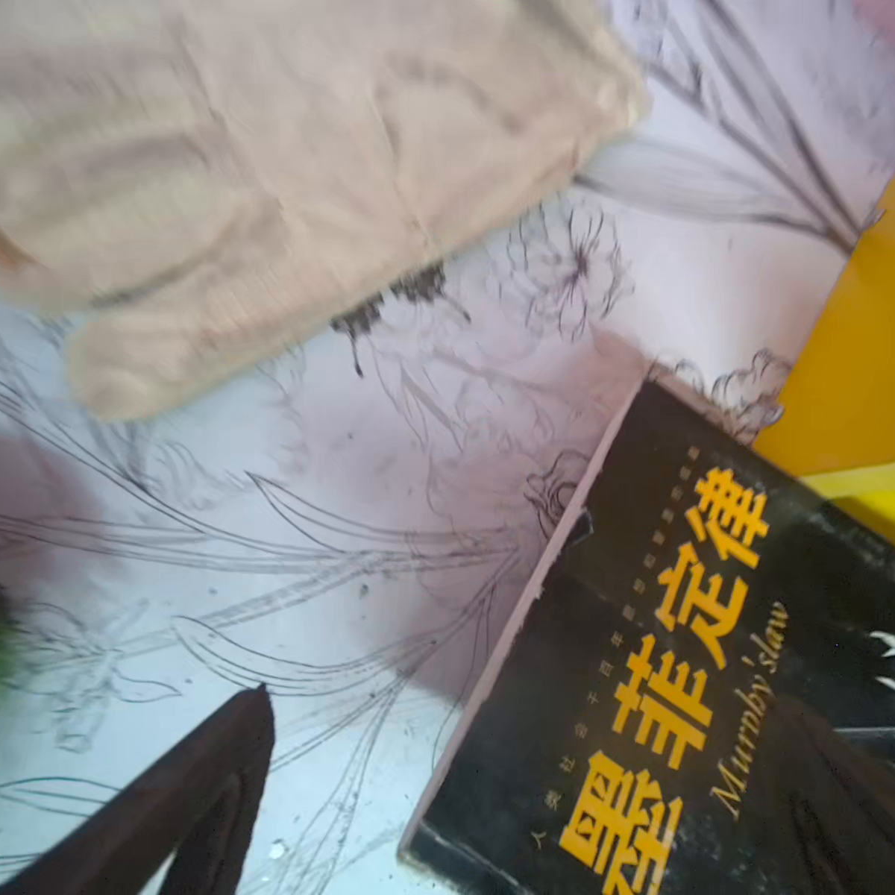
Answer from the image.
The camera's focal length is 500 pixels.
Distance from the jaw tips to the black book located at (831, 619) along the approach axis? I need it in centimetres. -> 5.8 cm
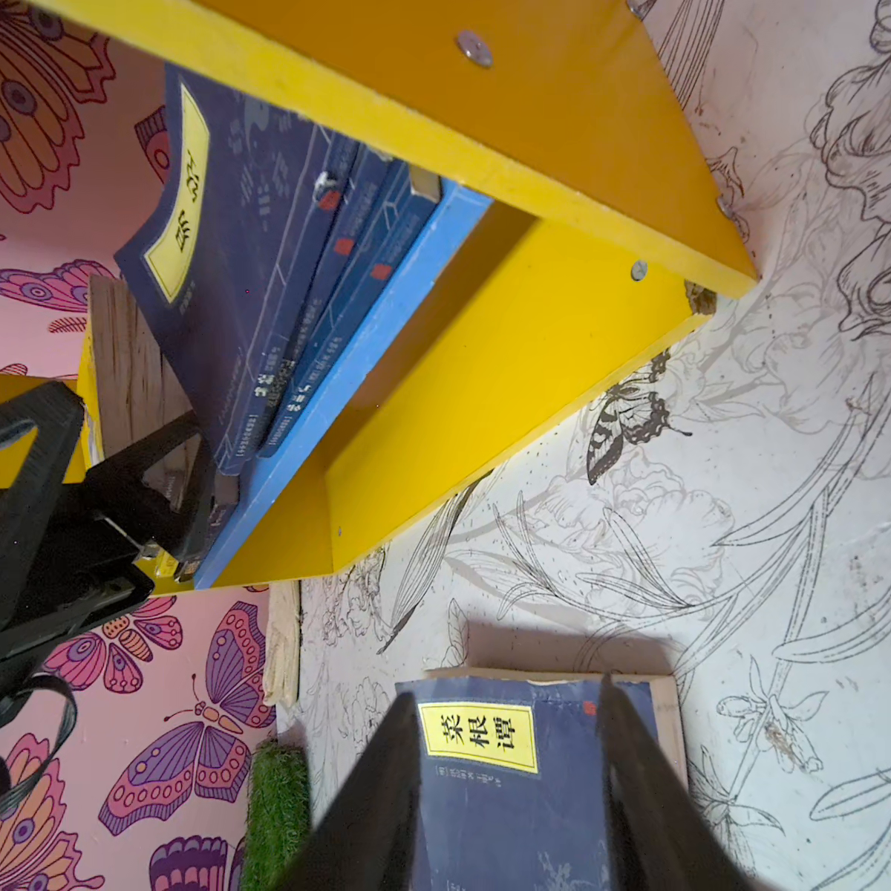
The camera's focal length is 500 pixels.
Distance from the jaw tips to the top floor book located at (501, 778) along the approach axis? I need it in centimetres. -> 10.7 cm
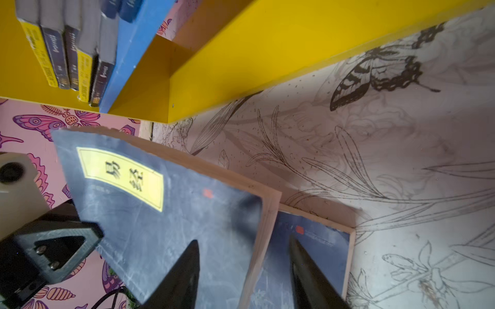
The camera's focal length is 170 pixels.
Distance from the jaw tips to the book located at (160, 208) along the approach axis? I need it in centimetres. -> 4.4 cm
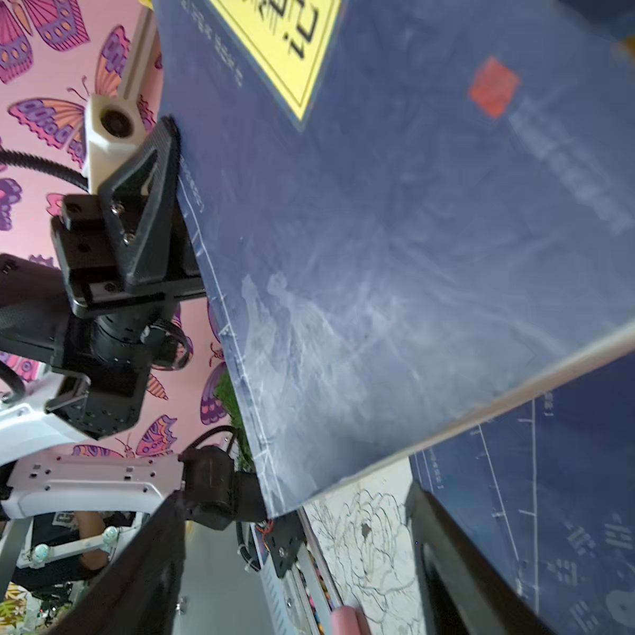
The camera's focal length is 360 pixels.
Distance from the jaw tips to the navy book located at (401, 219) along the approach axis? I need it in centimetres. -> 0.8 cm
